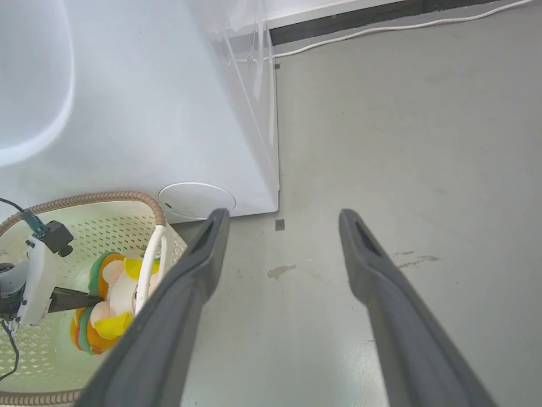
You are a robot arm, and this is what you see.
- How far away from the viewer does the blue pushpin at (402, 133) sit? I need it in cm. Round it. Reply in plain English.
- This image doesn't seem to have a blue pushpin in it.
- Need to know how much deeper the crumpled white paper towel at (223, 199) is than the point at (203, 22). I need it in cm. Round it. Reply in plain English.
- This image doesn't seem to have a crumpled white paper towel in it.
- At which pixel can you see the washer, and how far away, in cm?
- (141, 112), 27 centimeters
